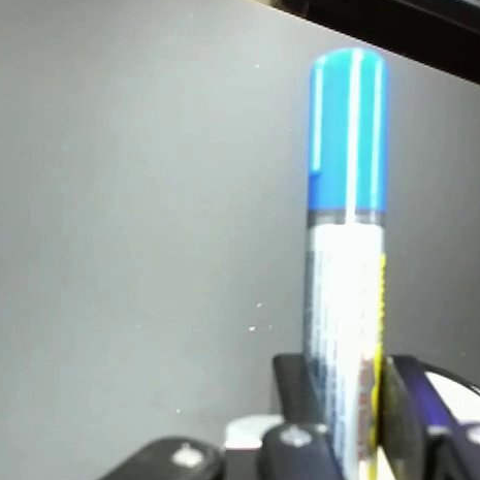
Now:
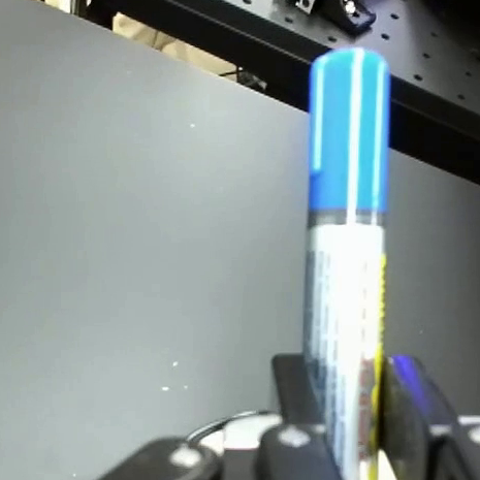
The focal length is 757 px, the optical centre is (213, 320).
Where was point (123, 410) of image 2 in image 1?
[216, 355]
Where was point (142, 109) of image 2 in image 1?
[207, 54]
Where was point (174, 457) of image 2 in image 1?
on the gripper
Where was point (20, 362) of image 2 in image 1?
[119, 316]
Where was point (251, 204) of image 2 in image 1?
hidden
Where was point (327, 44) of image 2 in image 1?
out of view
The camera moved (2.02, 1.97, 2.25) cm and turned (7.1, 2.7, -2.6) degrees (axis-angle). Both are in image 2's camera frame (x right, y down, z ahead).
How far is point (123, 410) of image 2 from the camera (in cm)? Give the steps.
In image 1: (216, 355)
Lens distortion: small
Corrected for the turn = (216, 355) rotated by (-7.1, -2.7, 2.6) degrees = (176, 449)
Disparity in x = 176 - 123 = 53 px
Pixels from centre = 176 - 213 = -37 px
Depth = (focal length * move right - pixels from centre * move ahead) / disparity = (757 * 2.02 - (-37) * 2.25) / 53 = (1529.14 - (-83.25)) / 53 = 1612.39 / 53 = 30.4 cm
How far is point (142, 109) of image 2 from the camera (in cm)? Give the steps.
In image 1: (207, 54)
Lens distortion: small
Corrected for the turn = (207, 54) rotated by (-7.1, -2.7, 2.6) degrees = (182, 154)
Disparity in y = 154 - 109 = 45 px
Pixels from centre = 154 - 320 = -166 px
Depth = (focal length * move down - pixels from centre * move ahead) / disparity = (757 * 1.97 - (-166) * 2.25) / 45 = (1491.29 - (-373.5)) / 45 = 1864.79 / 45 = 41.4 cm
